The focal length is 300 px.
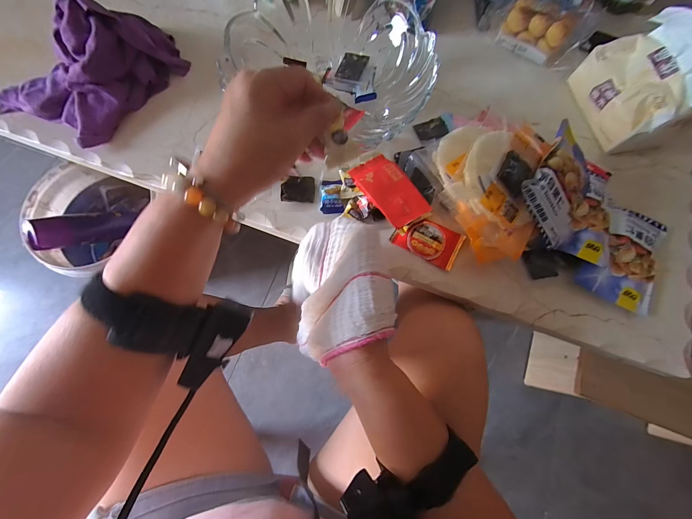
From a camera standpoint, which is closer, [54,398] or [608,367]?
[54,398]

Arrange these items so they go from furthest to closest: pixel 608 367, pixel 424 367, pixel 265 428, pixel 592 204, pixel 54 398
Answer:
pixel 265 428, pixel 608 367, pixel 592 204, pixel 424 367, pixel 54 398

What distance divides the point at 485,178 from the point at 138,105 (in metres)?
0.463

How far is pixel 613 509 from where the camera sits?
26.93 inches

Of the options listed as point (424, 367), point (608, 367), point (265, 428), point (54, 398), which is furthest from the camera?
point (265, 428)

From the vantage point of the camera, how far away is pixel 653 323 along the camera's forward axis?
331 mm

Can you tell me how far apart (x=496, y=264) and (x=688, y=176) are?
0.290 meters

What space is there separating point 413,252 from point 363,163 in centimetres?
12.9

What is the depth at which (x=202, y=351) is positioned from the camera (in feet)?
0.756

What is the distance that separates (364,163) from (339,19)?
0.182 m

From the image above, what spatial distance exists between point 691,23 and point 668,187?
17.9 cm

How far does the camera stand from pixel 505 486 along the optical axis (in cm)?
68.4

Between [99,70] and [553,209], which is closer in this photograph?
[553,209]

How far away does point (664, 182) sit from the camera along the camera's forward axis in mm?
390

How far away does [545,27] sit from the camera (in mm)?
410

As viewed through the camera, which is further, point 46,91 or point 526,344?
point 526,344

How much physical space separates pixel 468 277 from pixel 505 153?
0.140m

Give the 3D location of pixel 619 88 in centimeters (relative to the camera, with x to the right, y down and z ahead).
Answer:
(33.8, -21.1, 36.7)

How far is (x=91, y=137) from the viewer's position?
1.259ft

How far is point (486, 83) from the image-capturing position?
435 mm

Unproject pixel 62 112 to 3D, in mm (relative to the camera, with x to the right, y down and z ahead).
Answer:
(-368, -191, 387)

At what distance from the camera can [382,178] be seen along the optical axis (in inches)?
14.03

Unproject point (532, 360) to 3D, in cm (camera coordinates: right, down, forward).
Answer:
(46.9, 25.3, 75.0)
